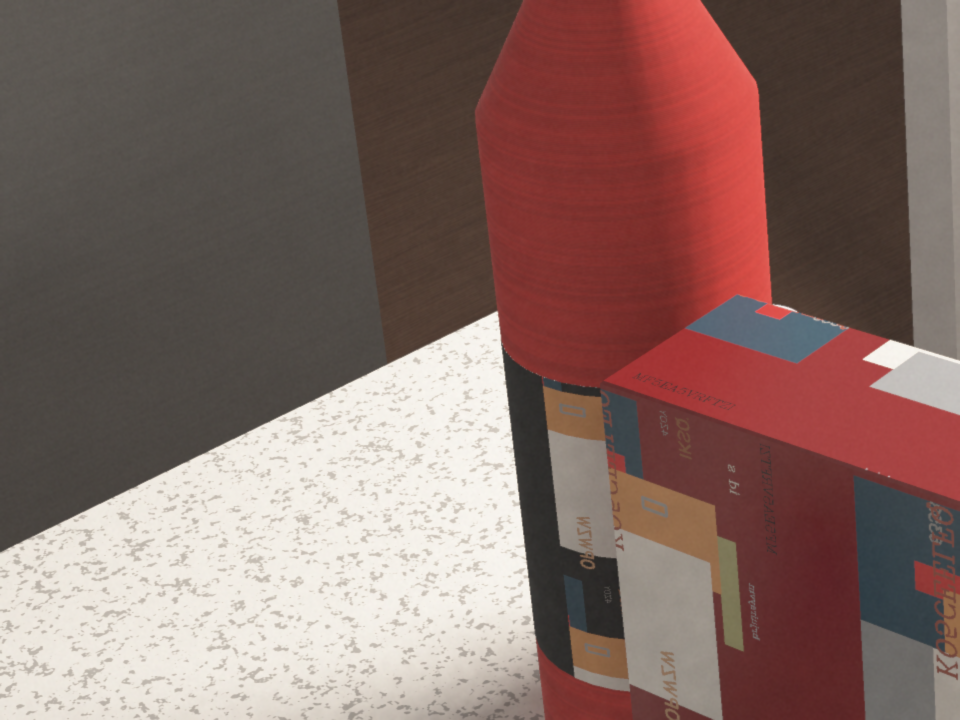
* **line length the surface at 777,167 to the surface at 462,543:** 2.56 meters
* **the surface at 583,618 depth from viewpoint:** 0.92 meters
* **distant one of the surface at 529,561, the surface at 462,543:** the surface at 462,543
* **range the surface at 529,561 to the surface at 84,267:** 0.44 meters
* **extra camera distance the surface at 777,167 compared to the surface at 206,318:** 2.23 meters
